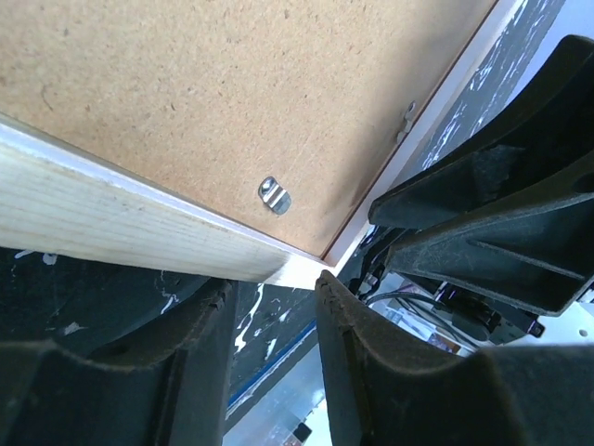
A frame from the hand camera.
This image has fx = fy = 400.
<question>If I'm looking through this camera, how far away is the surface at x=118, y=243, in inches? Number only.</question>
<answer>3.4</answer>
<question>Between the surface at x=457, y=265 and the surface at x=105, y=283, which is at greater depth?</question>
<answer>surface at x=457, y=265</answer>
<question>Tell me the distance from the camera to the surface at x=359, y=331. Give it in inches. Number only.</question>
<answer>3.4</answer>
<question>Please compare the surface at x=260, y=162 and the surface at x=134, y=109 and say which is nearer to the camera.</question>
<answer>surface at x=134, y=109</answer>
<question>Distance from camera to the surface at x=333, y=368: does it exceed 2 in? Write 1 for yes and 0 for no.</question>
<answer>1</answer>
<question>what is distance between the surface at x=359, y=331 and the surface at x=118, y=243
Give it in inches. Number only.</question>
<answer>2.2</answer>
